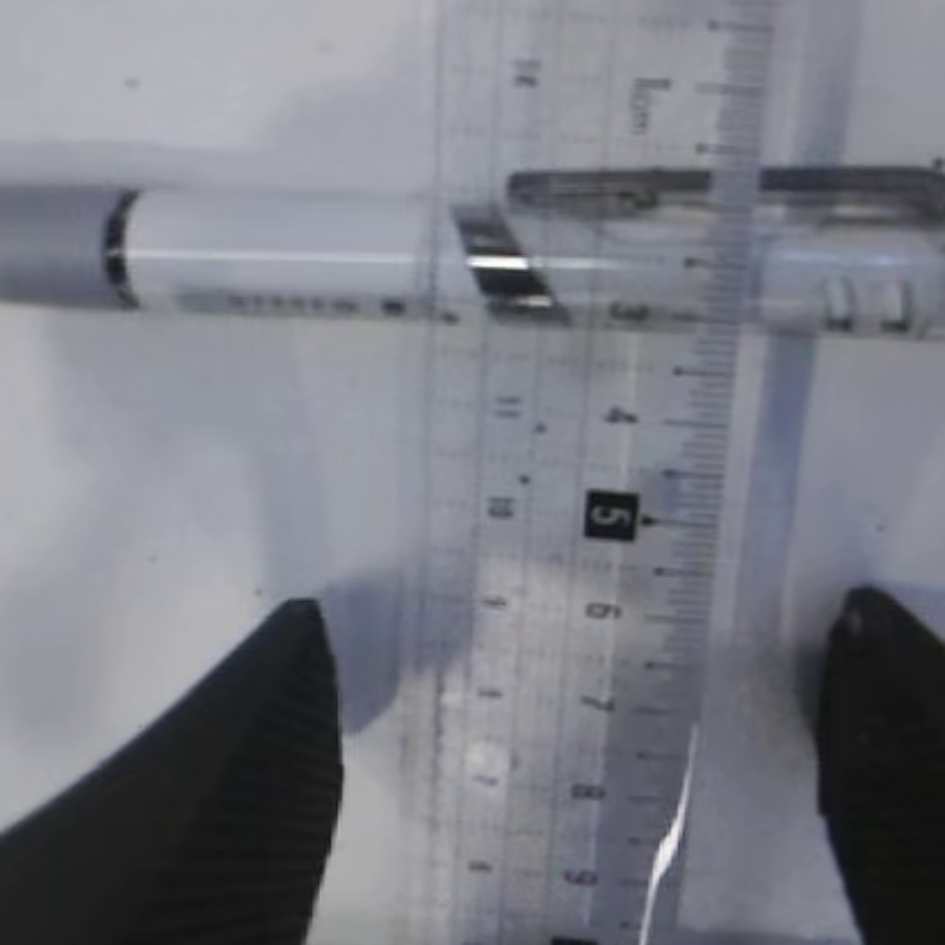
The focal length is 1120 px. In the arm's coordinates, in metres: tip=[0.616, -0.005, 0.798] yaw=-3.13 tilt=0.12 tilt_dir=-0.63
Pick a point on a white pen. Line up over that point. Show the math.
White pen: at (866, 252)
Spot straight below the gripper: (573, 627)
Error right in the image ≈ 0.026 m
Error up in the image ≈ 0.043 m
Image right, in the arm's axes = (cos(yaw), sin(yaw)) = (cos(-3.13), sin(-3.13)) = (-1.000, -0.012)
Image up, in the arm's axes = (-sin(yaw), cos(yaw)) = (0.012, -1.000)
Move = error right · image right + error up · image up = 0.026 · (-1.000, -0.012) + 0.043 · (0.012, -1.000) = (-0.025, -0.043) m
Target = tip + move = (0.616, -0.005) + (-0.025, -0.043) = (0.591, -0.048) m
Distance to move = √((-0.025)² + (-0.043)²) = 0.050 m
Lined up before the move (within 0.02 m)? 0.050 ≥ 0.02, so no
